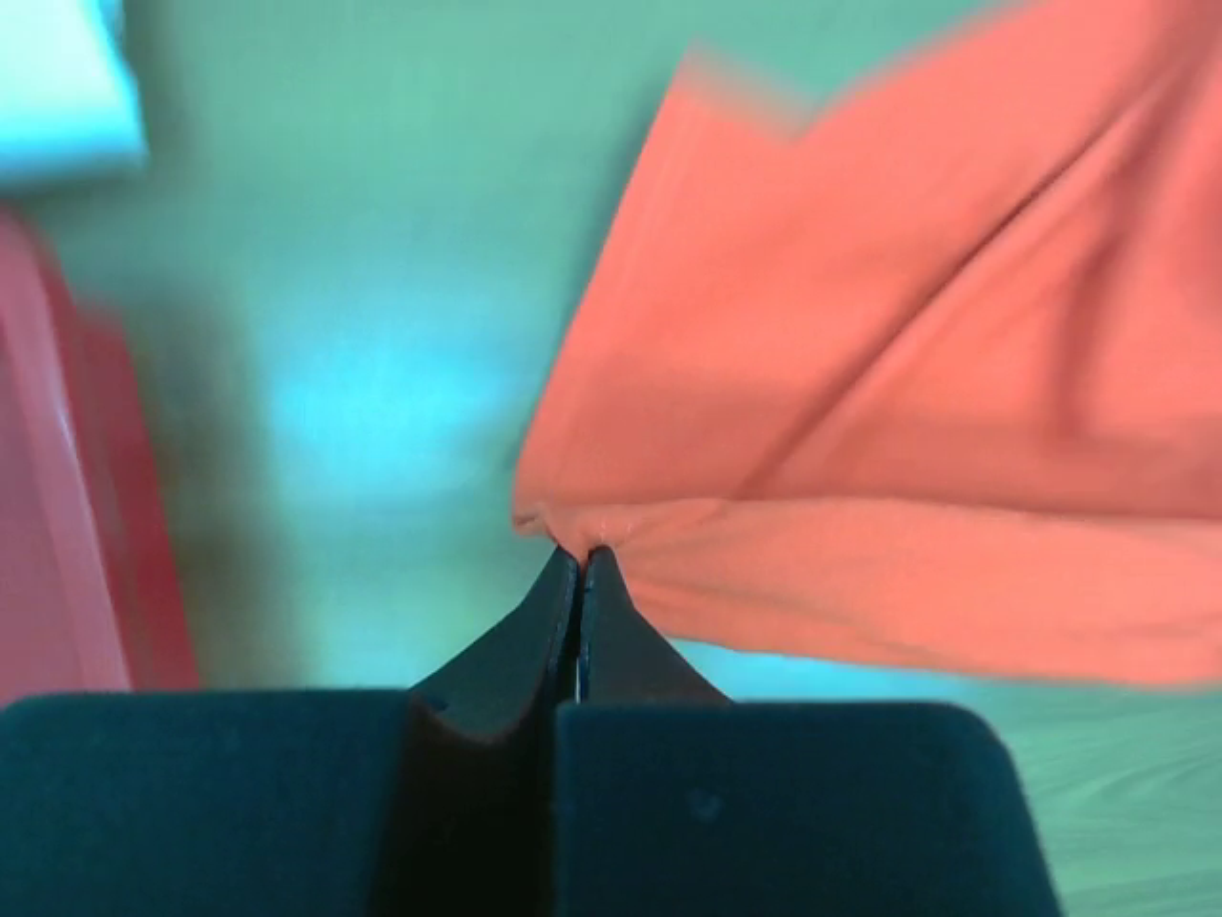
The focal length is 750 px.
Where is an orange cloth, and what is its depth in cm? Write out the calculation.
Position in the image: (881, 405)
Edge pixels: (867, 85), (867, 661)
Size in pixels = 661 - 85 = 576 px
True size ≈ 22.0 cm
Distance from the camera = focal length · true size / size in pixels = 750 · 22.0 / 576 = 28.6 cm
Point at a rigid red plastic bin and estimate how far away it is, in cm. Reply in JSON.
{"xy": [90, 602], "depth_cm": 19.6}
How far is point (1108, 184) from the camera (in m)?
0.292
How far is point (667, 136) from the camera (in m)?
0.263
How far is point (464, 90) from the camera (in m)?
0.268
